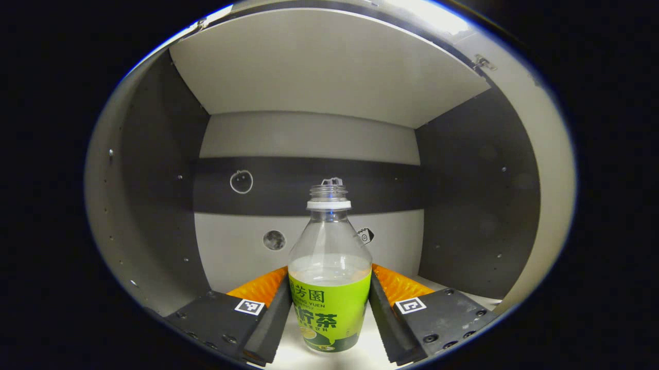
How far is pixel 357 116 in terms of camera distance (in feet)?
1.08

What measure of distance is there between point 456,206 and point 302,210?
296mm

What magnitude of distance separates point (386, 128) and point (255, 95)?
0.29 m

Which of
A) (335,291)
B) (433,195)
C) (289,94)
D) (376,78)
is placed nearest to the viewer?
(335,291)

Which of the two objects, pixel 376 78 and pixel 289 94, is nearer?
pixel 376 78

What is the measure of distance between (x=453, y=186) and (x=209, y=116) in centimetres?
53.7

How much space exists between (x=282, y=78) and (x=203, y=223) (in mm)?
321

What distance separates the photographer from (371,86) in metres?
0.22

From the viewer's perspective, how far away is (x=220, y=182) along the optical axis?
0.841 ft

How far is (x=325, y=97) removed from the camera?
25.8 centimetres

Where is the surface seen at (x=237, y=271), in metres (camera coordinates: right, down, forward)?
(-0.176, 0.184, 0.241)

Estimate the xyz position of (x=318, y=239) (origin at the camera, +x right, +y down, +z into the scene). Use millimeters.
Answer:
(-7, 39, 102)

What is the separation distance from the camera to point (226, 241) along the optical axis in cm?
24.6

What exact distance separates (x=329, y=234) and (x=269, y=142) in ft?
0.83

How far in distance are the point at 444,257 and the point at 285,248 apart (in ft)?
1.07

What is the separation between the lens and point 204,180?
248mm

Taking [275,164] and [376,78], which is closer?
[376,78]

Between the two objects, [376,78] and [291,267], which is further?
[376,78]

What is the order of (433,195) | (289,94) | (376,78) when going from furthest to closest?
(433,195), (289,94), (376,78)

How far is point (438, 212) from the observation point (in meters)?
0.30

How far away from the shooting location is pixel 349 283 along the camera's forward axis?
8.6cm

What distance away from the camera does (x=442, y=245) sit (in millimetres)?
270

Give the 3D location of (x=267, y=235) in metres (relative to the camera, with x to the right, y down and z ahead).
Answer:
(-0.107, 0.097, 0.266)
